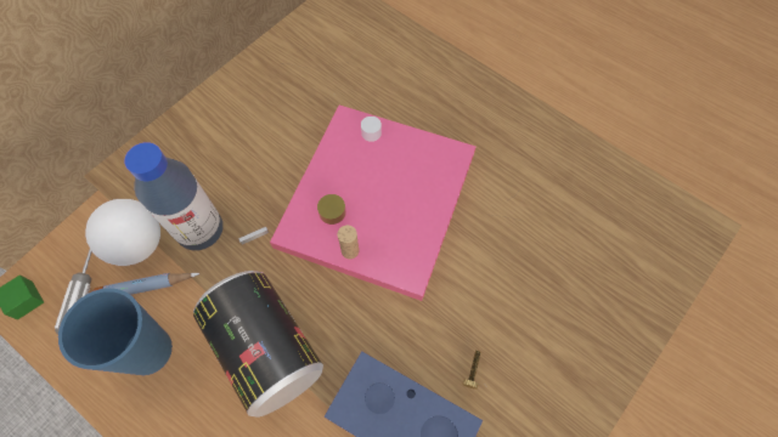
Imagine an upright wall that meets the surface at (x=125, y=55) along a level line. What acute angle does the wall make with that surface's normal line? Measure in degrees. 90 degrees
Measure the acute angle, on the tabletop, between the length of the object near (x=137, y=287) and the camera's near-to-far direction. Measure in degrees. 78 degrees
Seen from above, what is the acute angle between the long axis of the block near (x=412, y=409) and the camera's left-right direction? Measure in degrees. 29 degrees
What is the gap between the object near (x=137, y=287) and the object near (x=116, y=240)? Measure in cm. 1.6cm
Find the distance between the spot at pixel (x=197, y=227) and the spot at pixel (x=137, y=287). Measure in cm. 8.6cm
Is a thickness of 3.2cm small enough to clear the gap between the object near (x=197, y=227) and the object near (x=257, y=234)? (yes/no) No
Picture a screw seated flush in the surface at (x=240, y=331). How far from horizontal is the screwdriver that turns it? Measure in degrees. 81 degrees
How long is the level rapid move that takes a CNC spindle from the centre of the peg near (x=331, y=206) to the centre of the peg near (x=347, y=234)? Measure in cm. 4.8cm
